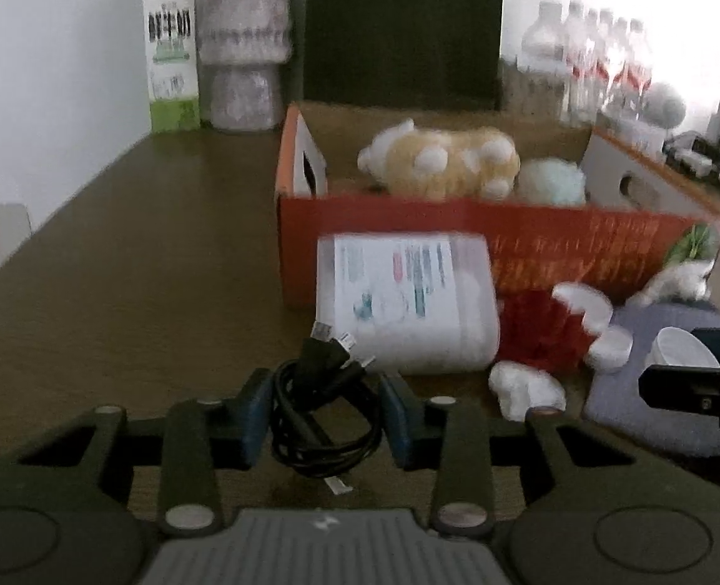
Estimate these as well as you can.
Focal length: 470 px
Input: For this image, is the spot at pixel 243,47 less than 20 cm away from the camera? Yes or no?
Output: No.
Input: hey which is further back, the spot at pixel 269,235 or the spot at pixel 22,476
Tell me briefly.
Output: The spot at pixel 269,235 is the more distant one.
Input: Tell me the distance between the camera and the spot at pixel 557,223. Tell me briefly.
Output: It's 25.2 cm away.
Input: How far into the scene is the spot at pixel 235,53, counting from the camera? Tell me briefly.
Output: Roughly 52.2 cm from the viewpoint.
Input: Work out how far the spot at pixel 52,191 is from the camera's viewpoint. Tell me briefly.
Output: That's 73.8 cm.
Input: depth of the spot at pixel 502,148
Tell me briefly.
Output: Somewhere near 32.0 cm.
